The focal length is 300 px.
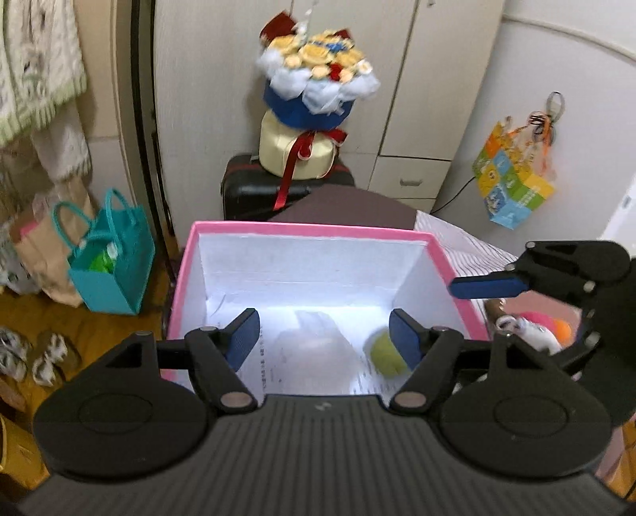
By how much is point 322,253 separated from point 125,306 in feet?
2.35

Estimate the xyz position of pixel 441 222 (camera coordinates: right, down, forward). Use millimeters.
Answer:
(220, -42, 513)

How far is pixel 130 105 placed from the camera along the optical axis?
75.7 centimetres

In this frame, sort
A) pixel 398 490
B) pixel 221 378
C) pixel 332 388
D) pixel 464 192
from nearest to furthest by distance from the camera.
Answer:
1. pixel 398 490
2. pixel 221 378
3. pixel 332 388
4. pixel 464 192

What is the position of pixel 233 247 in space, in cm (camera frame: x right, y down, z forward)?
(-6.9, 0.1, 22.9)

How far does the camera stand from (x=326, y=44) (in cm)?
49.6

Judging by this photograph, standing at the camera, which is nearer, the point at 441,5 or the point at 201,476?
the point at 201,476

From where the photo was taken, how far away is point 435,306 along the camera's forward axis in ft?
0.79

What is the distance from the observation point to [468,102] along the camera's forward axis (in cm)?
87.9

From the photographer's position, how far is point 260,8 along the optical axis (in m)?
0.55

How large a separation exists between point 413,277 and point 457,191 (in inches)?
37.77

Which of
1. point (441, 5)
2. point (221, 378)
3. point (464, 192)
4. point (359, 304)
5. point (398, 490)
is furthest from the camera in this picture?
point (464, 192)

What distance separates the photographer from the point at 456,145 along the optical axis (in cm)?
100.9

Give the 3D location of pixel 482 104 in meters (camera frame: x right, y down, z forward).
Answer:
(0.592, -0.515, 0.881)

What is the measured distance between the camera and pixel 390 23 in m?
0.64

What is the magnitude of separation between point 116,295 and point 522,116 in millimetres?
1298

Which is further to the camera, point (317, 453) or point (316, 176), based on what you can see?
point (316, 176)

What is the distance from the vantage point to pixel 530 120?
623 mm

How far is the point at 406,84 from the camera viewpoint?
797 millimetres

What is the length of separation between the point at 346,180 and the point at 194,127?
0.46 meters

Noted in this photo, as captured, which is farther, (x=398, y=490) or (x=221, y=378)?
(x=221, y=378)

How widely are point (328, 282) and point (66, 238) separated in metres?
0.80

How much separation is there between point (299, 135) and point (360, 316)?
0.47 meters
